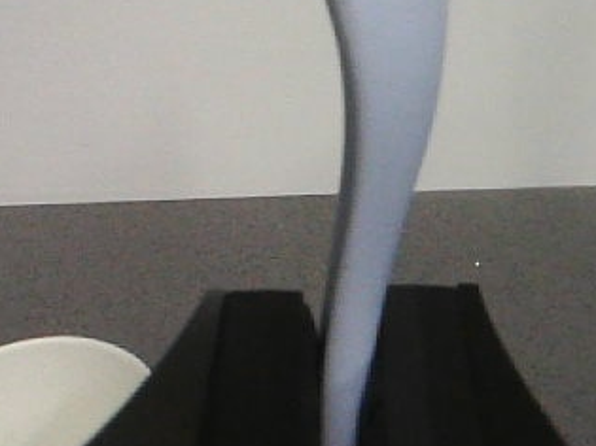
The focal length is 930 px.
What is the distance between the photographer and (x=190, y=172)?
75.5cm

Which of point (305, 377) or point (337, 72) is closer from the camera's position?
point (305, 377)

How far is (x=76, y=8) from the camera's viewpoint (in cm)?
67.8

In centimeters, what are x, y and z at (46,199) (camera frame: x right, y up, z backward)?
(-19.7, 1.9, -74.7)

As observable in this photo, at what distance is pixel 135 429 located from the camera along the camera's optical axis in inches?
3.47

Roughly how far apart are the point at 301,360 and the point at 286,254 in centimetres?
59.2

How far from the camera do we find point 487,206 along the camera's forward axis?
77.1 cm

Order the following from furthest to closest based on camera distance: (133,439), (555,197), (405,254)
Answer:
1. (555,197)
2. (405,254)
3. (133,439)

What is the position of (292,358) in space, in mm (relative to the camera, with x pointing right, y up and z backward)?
(-1, -15, -104)

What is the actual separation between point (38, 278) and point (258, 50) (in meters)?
0.23

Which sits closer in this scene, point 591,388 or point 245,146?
point 591,388

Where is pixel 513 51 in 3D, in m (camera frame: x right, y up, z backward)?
(0.174, 0.138, -0.743)

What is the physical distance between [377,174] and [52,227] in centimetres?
65.1

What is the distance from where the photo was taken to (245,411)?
0.316 ft

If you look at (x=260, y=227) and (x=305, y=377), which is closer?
(x=305, y=377)

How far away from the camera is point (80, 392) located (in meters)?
0.38

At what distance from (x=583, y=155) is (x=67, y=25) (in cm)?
44.0

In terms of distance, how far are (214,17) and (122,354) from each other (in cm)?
38.3

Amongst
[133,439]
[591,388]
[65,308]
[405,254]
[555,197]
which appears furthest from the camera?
[555,197]

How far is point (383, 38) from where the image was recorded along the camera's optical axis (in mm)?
87

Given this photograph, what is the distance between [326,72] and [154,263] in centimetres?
19.9

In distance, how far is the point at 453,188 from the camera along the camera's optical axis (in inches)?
31.36

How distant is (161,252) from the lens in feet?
2.27
